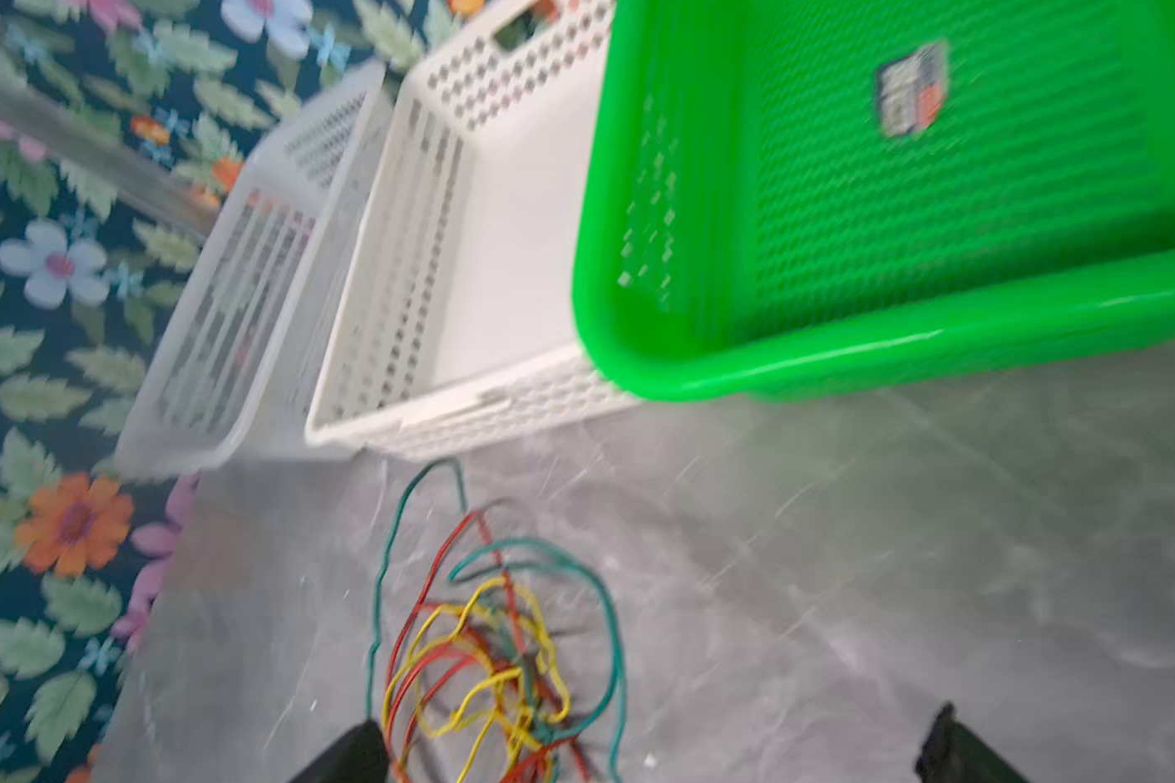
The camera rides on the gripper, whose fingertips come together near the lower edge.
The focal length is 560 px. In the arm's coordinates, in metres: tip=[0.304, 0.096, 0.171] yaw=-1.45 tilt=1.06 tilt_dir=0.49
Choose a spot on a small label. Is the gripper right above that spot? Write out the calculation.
Small label: at (911, 81)
Spot straight below the gripper: (873, 759)
Error right in the image ≈ 0.080 m
Error up in the image ≈ 0.317 m
Image right, in the arm's axes = (cos(yaw), sin(yaw)) = (cos(-1.45), sin(-1.45)) = (0.121, -0.993)
Image up, in the arm's axes = (-sin(yaw), cos(yaw)) = (0.993, 0.121)
Move = error right × image right + error up × image up = 0.080 × (0.121, -0.993) + 0.317 × (0.993, 0.121) = (0.324, -0.041) m
Goal = tip + move = (0.304, 0.096) + (0.324, -0.041) = (0.628, 0.055) m
Length of the move = √(0.324² + (-0.041)²) = 0.327 m
Lined up (within 0.02 m)? 0.327 ≥ 0.02, so no
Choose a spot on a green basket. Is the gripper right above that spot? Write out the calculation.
Green basket: at (1161, 164)
Spot straight below the gripper: (873, 759)
Error right in the image ≈ 0.154 m
Error up in the image ≈ 0.205 m
Image right, in the arm's axes = (cos(yaw), sin(yaw)) = (cos(-1.45), sin(-1.45)) = (0.121, -0.993)
Image up, in the arm's axes = (-sin(yaw), cos(yaw)) = (0.993, 0.121)
Move = error right × image right + error up × image up = 0.154 × (0.121, -0.993) + 0.205 × (0.993, 0.121) = (0.222, -0.128) m
Goal = tip + move = (0.304, 0.096) + (0.222, -0.128) = (0.526, -0.032) m
Length of the move = √(0.222² + (-0.128)²) = 0.256 m
Lined up (within 0.02 m)? 0.256 ≥ 0.02, so no
